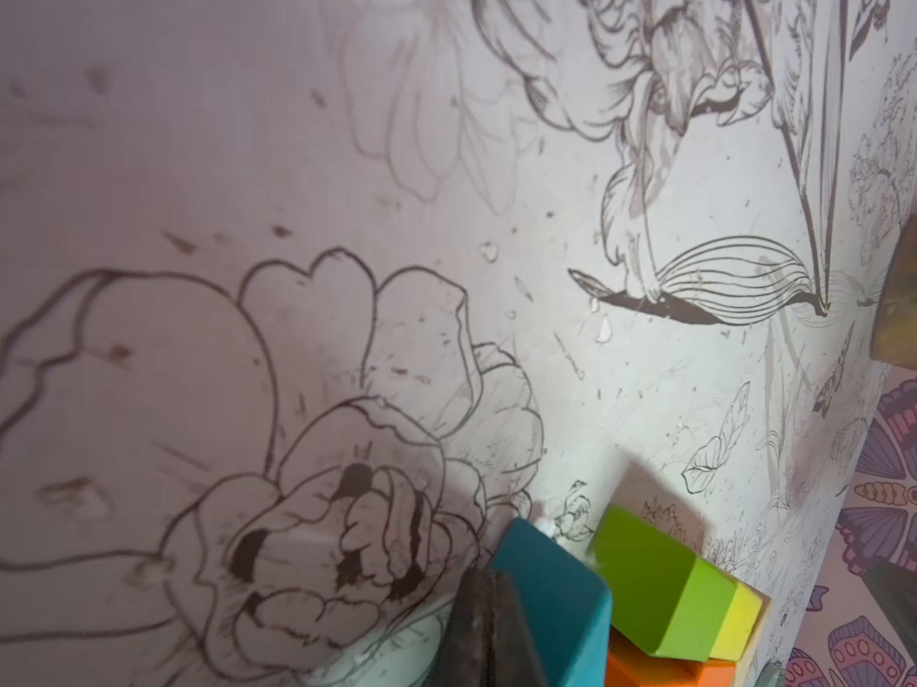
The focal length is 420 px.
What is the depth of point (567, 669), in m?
0.087
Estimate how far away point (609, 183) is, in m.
0.105
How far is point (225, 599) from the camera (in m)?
0.067
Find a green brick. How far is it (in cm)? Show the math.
Pixel: (686, 611)
Edge pixels: (634, 643), (693, 552)
Span in the image = sqrt((693 - 634)^2 + (643 - 552)^2) = 108 px
Physical span: about 3.0 cm
Depth = focal length * physical span / span in the image = 420 * 3.0 / 108 = 11.7 cm
